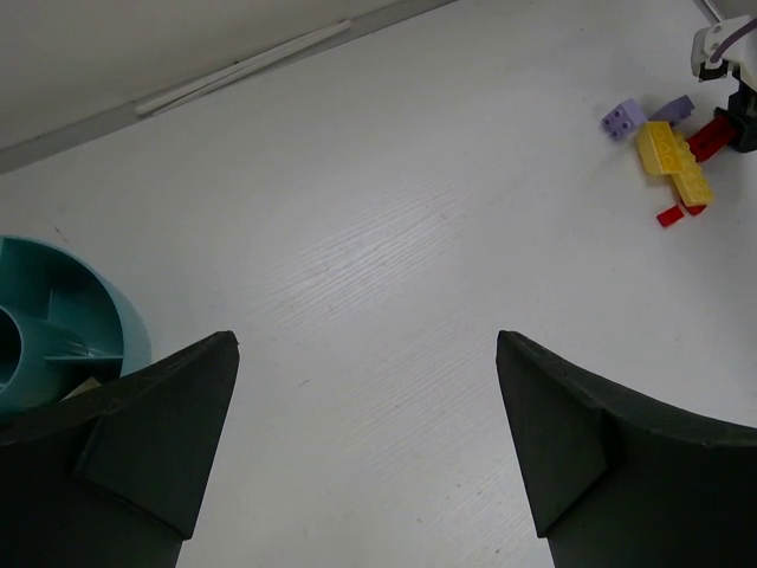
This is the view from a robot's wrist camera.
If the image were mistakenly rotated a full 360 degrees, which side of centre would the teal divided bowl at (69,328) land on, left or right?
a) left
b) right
a
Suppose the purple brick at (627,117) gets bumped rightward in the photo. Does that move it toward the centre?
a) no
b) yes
a
